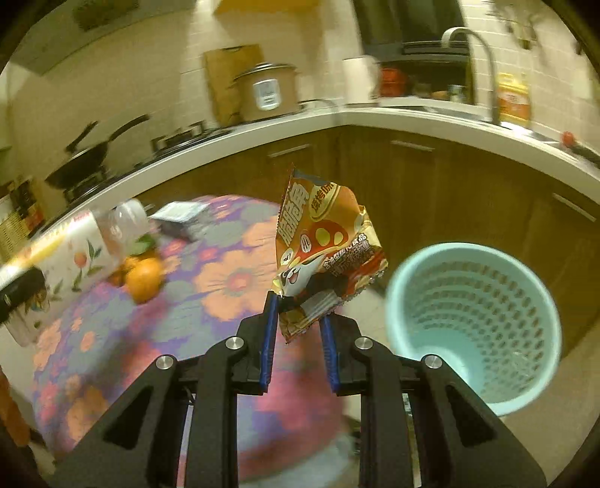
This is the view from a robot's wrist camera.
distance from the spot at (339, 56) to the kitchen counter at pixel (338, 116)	680 millimeters.
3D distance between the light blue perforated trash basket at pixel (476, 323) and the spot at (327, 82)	1306 millimeters.
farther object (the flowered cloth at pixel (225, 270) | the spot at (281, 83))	The spot at (281, 83).
